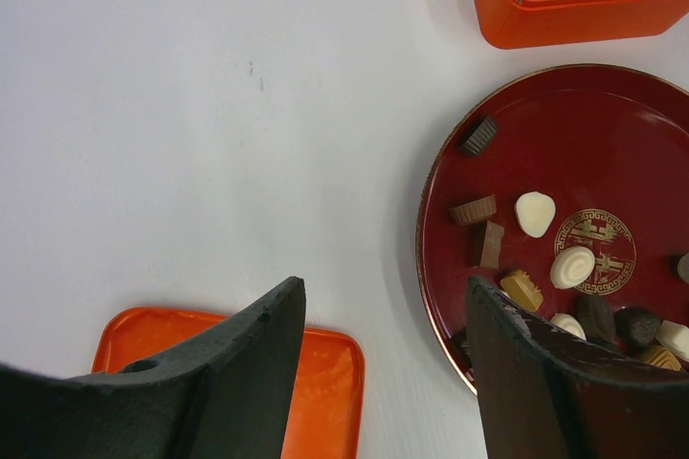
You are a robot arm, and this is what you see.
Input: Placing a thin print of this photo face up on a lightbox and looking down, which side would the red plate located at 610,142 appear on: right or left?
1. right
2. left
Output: 1.
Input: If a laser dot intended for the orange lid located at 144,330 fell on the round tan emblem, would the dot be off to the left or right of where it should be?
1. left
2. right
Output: 2.
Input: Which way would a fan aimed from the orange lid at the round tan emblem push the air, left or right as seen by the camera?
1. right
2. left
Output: 1.
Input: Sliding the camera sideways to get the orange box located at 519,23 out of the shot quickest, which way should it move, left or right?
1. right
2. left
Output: 2.
